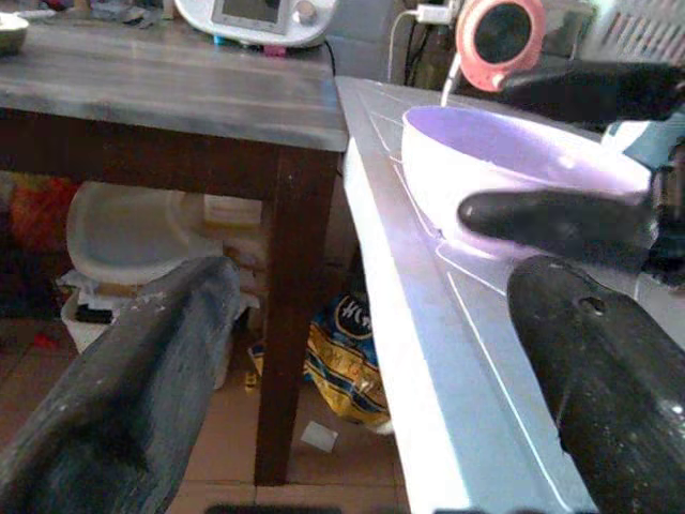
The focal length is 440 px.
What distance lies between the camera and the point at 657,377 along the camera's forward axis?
0.061m

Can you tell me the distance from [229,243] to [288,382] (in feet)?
1.262

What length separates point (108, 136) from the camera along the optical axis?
383mm

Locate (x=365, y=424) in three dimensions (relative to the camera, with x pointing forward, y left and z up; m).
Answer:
(0.852, -0.034, -0.333)

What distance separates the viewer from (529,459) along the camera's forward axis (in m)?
0.144

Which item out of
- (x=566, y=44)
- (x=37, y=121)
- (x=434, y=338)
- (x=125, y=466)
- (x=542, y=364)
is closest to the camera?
(x=125, y=466)

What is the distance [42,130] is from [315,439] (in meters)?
0.735

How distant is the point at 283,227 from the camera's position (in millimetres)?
463

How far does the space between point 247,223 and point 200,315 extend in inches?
36.46

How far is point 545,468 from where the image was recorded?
14.3 centimetres

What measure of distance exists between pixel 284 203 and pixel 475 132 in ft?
0.710

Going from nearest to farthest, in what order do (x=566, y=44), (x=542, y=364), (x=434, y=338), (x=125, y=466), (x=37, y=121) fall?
1. (x=125, y=466)
2. (x=542, y=364)
3. (x=434, y=338)
4. (x=37, y=121)
5. (x=566, y=44)

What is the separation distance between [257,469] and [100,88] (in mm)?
659

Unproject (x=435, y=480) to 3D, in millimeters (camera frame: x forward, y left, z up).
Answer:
(138, -28, -72)

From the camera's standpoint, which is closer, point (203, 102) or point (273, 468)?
point (203, 102)

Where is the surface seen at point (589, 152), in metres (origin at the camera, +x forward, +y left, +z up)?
(0.279, -0.156, 0.067)

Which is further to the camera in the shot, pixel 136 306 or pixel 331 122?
pixel 331 122

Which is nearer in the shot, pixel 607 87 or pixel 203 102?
pixel 607 87

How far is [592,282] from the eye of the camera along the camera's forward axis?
0.274 ft

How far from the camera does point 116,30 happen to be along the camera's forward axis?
66.0cm

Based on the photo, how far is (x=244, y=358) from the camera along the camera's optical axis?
1.001m

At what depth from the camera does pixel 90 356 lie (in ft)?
0.205

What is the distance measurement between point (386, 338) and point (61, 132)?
1.161ft
